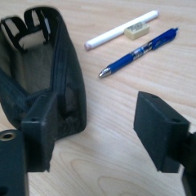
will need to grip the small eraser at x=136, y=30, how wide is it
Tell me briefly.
Roughly 2.2 cm.
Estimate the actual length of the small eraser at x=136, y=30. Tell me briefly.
About 3.6 cm.
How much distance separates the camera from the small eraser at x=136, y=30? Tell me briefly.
27.0 cm, roughly.
